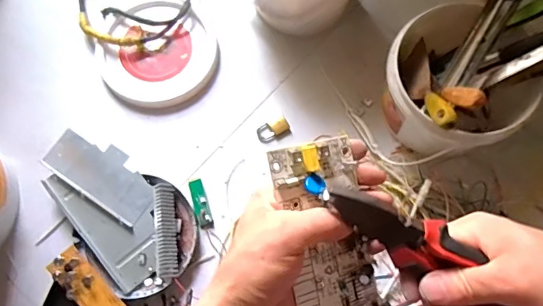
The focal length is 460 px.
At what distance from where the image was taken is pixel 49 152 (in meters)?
0.771

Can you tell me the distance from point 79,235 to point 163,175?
6.48 inches

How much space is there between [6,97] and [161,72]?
27.6 cm

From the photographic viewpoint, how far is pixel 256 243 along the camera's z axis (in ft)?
0.989

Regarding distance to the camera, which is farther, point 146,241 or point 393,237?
point 146,241

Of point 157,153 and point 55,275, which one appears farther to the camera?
point 157,153

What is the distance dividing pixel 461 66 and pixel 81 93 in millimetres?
661

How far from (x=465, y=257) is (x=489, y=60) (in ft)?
1.641

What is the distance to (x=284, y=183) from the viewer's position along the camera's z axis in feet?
1.073

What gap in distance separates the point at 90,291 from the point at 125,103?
0.333 metres

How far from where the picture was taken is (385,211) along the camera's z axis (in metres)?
0.311

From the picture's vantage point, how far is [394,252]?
32.5 cm

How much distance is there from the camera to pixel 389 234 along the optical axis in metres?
0.318

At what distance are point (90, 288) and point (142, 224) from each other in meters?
0.125

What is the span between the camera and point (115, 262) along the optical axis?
746mm

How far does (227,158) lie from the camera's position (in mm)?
817

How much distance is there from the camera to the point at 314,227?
30.4 cm

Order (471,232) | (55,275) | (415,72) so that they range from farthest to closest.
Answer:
(415,72) > (55,275) > (471,232)

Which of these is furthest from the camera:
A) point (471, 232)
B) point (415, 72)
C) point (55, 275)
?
point (415, 72)

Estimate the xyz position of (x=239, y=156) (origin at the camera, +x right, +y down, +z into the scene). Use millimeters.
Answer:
(-57, 6, 819)

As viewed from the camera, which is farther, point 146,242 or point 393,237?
point 146,242

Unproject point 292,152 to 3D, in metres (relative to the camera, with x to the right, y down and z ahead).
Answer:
(0.015, -0.001, 0.330)

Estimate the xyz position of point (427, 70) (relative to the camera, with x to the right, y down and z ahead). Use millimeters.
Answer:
(252, -133, 737)
